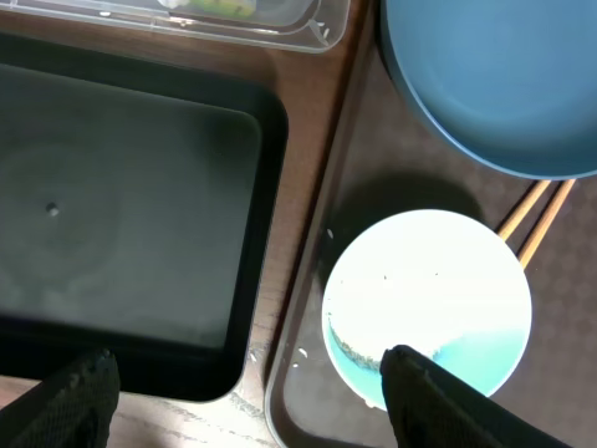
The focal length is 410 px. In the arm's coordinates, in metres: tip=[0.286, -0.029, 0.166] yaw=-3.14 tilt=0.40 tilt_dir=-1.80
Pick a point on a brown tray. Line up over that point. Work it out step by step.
Brown tray: pixel (397, 172)
Spot straight below the gripper: (219, 257)
Gap right in the image ≈ 0.120 m
Gap up in the image ≈ 0.060 m
Image right, in the arm's axes = (cos(yaw), sin(yaw)) = (cos(-3.14), sin(-3.14)) = (-1.000, -0.002)
Image up, in the arm's axes = (-sin(yaw), cos(yaw)) = (0.002, -1.000)
Move = gap right × image right + gap up × image up = 0.120 × (-1.000, -0.002) + 0.060 × (0.002, -1.000) = (-0.120, -0.060) m
Goal = tip + move = (0.286, -0.029) + (-0.120, -0.060) = (0.166, -0.089) m
Length of the move = √((-0.120)² + (-0.060)²) = 0.134 m
Lined up before moving (within 0.02 m)? 0.134 ≥ 0.02, so no
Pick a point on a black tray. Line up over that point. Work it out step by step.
Black tray: pixel (62, 179)
Spot straight below the gripper: (219, 257)
Gap right in the image ≈ -0.102 m
Gap up in the image ≈ 0.051 m
Image right, in the arm's axes = (cos(yaw), sin(yaw)) = (cos(-3.14), sin(-3.14)) = (-1.000, -0.002)
Image up, in the arm's axes = (-sin(yaw), cos(yaw)) = (0.002, -1.000)
Move = gap right × image right + gap up × image up = -0.102 × (-1.000, -0.002) + 0.051 × (0.002, -1.000) = (0.102, -0.051) m
Goal = tip + move = (0.286, -0.029) + (0.102, -0.051) = (0.388, -0.080) m
Length of the move = √(0.102² + (-0.051)²) = 0.114 m
Lined up before moving (within 0.02 m)? 0.114 ≥ 0.02, so no
